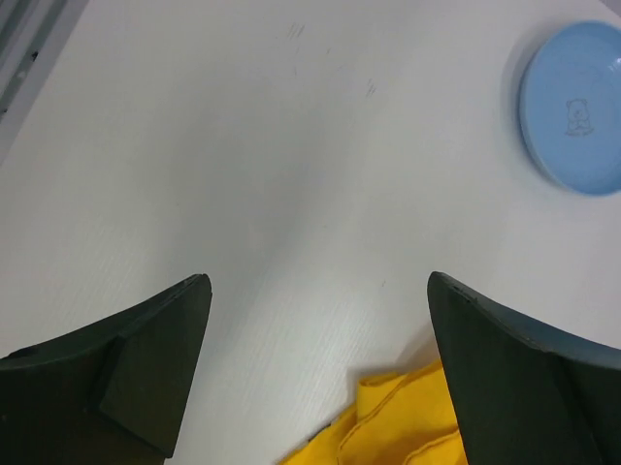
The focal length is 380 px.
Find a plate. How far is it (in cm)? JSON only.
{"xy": [577, 106], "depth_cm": 44.3}
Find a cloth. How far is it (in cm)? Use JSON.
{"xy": [398, 421], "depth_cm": 36.9}
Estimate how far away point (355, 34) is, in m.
0.37
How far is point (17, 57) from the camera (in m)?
0.30
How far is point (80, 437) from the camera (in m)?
0.07
